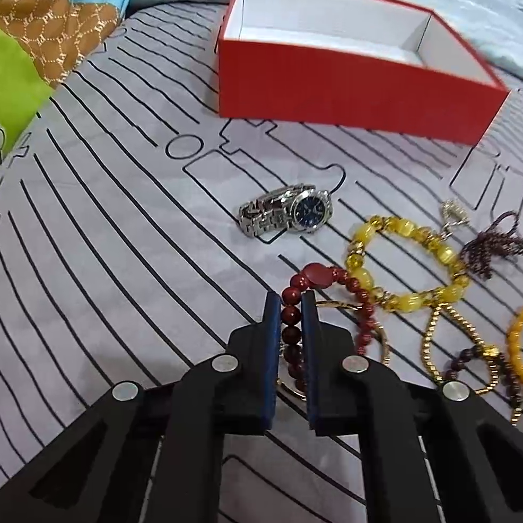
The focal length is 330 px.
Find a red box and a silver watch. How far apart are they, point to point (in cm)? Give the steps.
Red box: at (303, 51), depth ≈ 18.9 cm
Silver watch: at (296, 207), depth ≈ 18.1 cm
Gap in the image plane ≈ 10.0 cm
Depth gap = 18.9 - 18.1 = 0.8 cm
Distance = √(gap in the image plane² + depth gap²) = √(10.0² + 0.8²) = 10.0 cm
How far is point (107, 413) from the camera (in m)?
0.051
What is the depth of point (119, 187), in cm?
18.6
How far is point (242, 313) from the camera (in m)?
0.157
